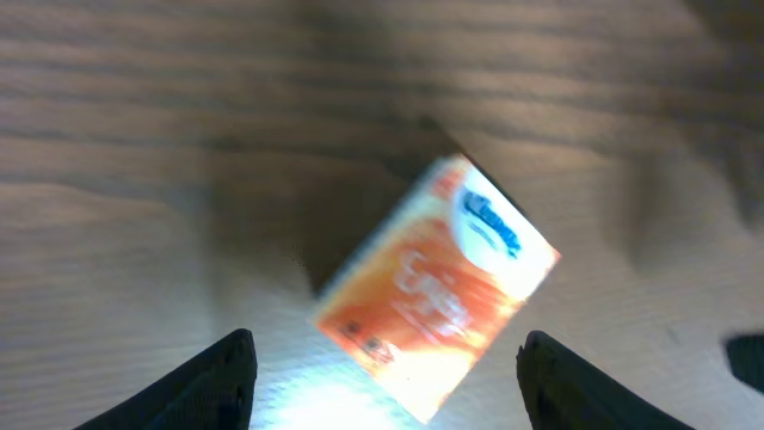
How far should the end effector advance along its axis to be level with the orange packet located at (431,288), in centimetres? 3.0
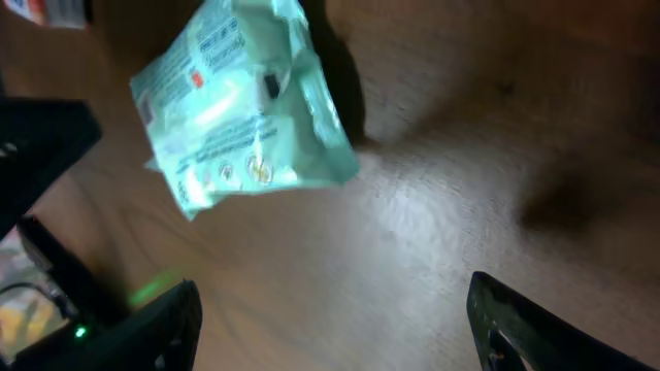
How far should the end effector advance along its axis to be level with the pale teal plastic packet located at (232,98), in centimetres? 4.8
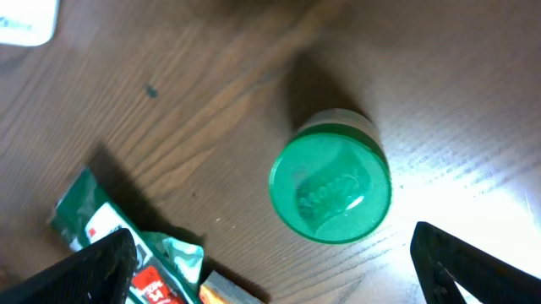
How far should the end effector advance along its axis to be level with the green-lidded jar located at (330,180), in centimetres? 5.4
